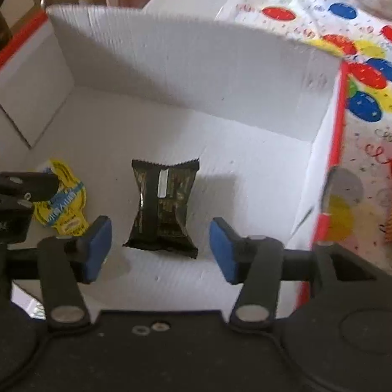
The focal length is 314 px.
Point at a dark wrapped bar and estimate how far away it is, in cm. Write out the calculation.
Location: (163, 202)
Edges: (160, 250), (162, 165)
Apparent size = √((162 - 160)² + (250 - 165)²) = 85 px
Physical size ≈ 6.7 cm
Distance from the camera = focal length × physical size / apparent size = 314 × 6.7 / 85 = 24.8 cm
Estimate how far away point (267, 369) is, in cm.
4.2
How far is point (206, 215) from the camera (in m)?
0.25
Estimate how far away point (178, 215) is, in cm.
23.1
